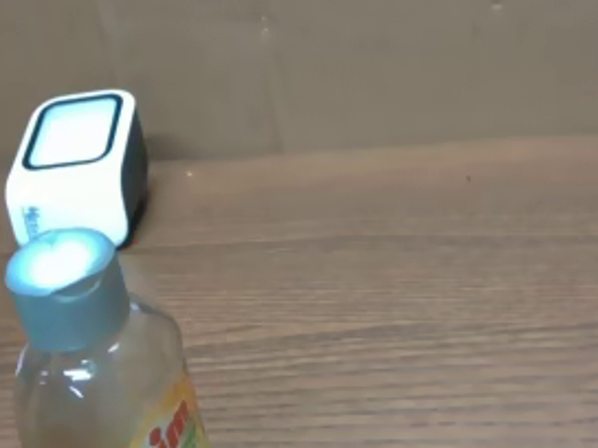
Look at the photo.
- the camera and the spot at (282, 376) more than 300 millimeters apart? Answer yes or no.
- Yes.
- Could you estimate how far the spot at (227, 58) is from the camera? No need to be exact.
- 626 millimeters.
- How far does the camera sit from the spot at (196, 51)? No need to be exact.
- 628 millimeters.
